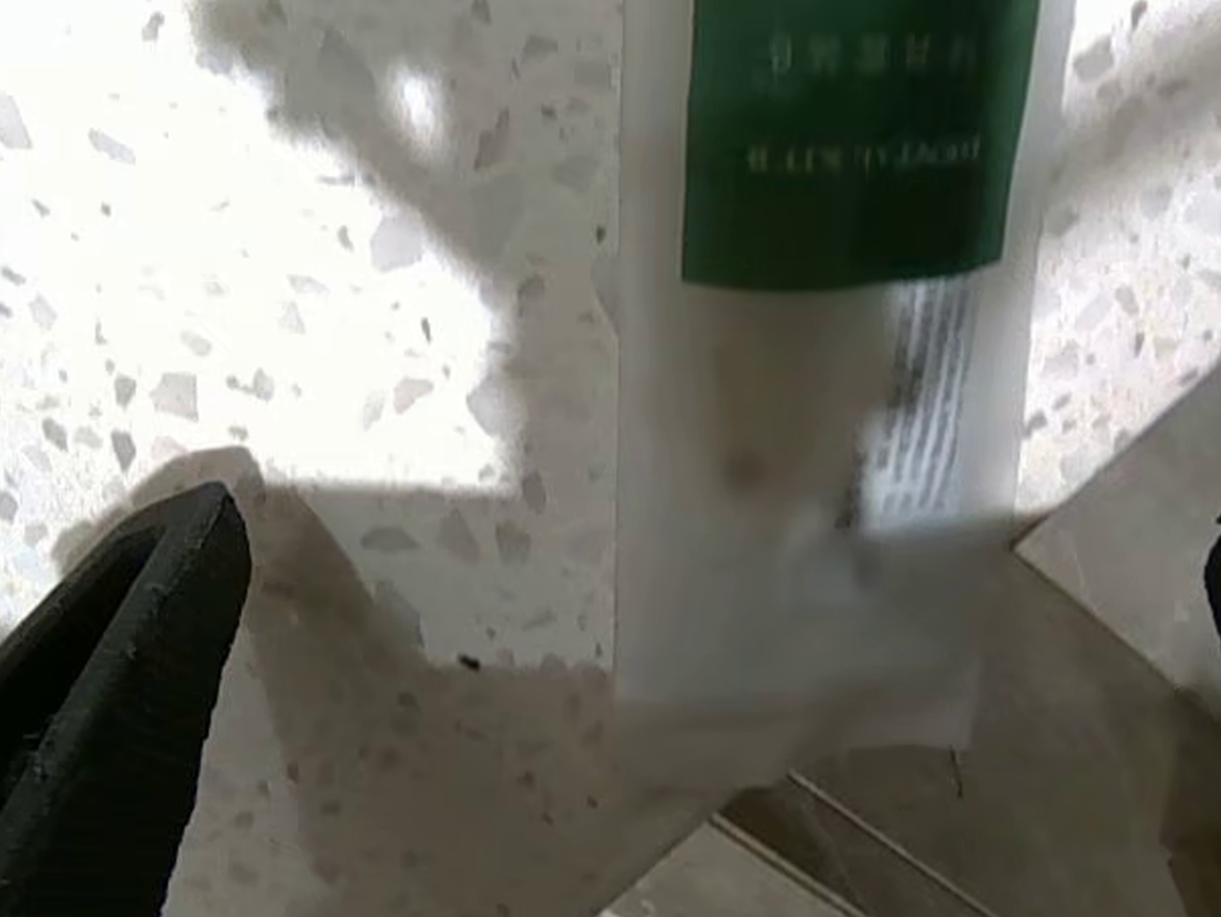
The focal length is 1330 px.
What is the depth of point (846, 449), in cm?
11.8
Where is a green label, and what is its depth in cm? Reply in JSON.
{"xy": [836, 274], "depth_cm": 10.6}
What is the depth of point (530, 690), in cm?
14.5
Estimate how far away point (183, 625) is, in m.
0.108
